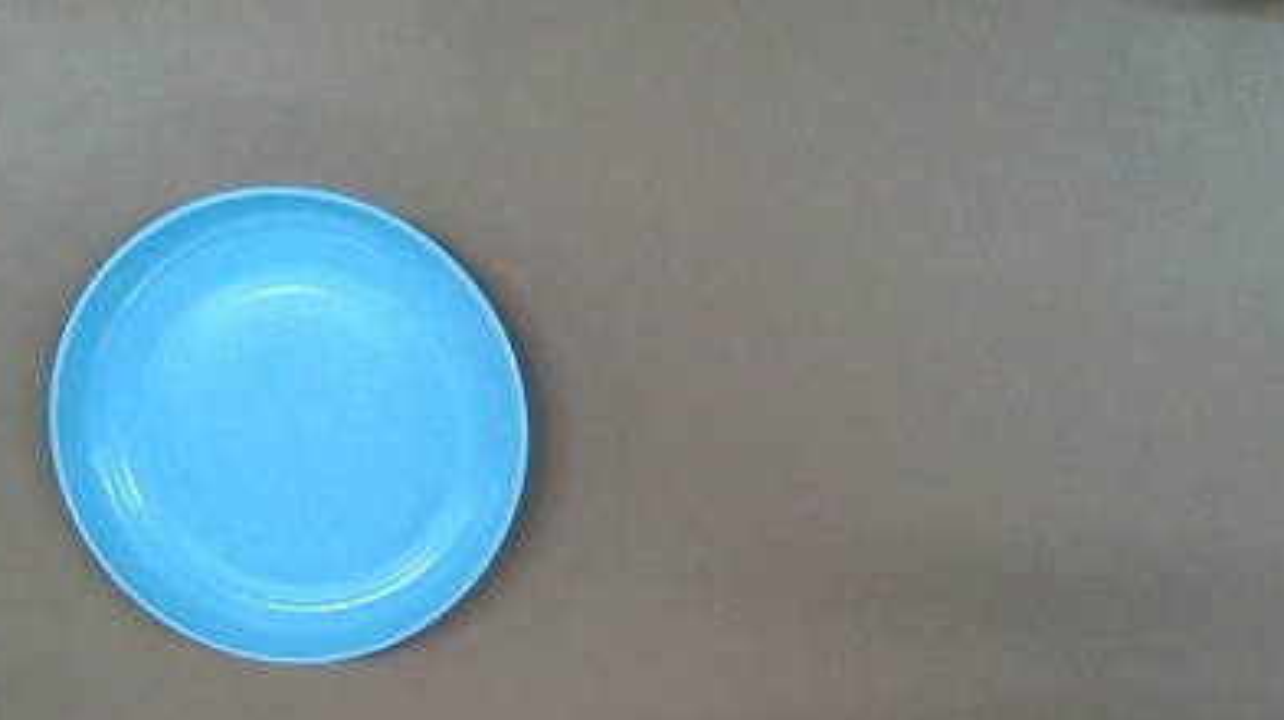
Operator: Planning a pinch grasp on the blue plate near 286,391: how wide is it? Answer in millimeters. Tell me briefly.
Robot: Roughly 198 millimeters.
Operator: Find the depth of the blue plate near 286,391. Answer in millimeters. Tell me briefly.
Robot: 540 millimeters.
